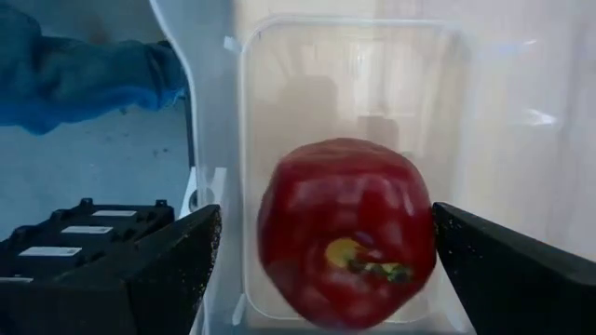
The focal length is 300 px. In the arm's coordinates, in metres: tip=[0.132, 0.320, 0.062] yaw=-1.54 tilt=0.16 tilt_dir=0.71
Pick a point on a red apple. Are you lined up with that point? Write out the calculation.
Red apple: at (346, 232)
Where the gripper would land: (327, 217)
Offset right in the image: about 0.007 m
Offset up in the image: about -0.001 m
Image right, in the arm's axes = (cos(yaw), sin(yaw)) = (cos(-1.54), sin(-1.54)) = (0.031, -1.000)
Image up, in the arm's axes = (-sin(yaw), cos(yaw)) = (1.000, 0.031)
Move = offset right * image right + offset up * image up = 0.007 * (0.031, -1.000) + (-0.001) * (1.000, 0.031) = (-0.001, -0.007) m
Target = tip + move = (0.132, 0.320) + (-0.001, -0.007) = (0.131, 0.313) m
Length of the move = sqrt((-0.001)^2 + (-0.007)^2) = 0.007 m
Lined up (within 0.02 m)? 0.007 < 0.02, so yes
